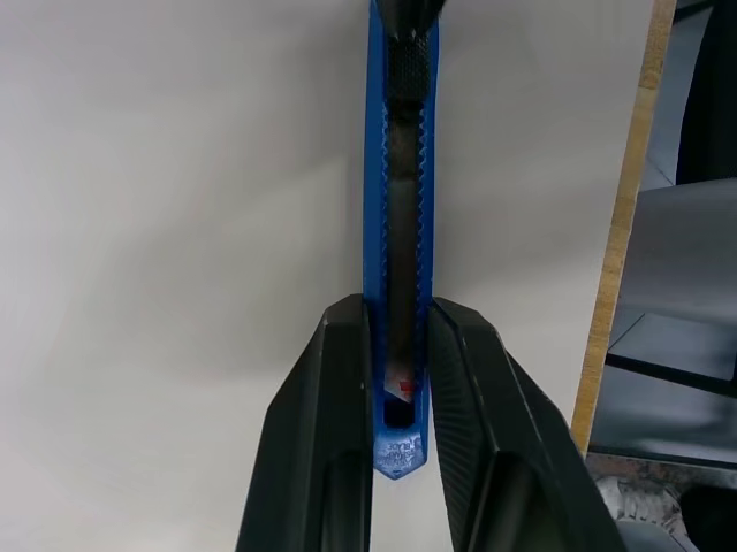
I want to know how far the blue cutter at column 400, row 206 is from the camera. Approximately 3.7 in.
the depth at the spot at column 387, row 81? Approximately 3.5 in.
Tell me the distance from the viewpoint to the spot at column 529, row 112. Approximately 3.9 in.
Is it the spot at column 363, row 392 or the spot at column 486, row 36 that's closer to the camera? The spot at column 363, row 392.
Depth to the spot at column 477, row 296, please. Approximately 4.0 in.
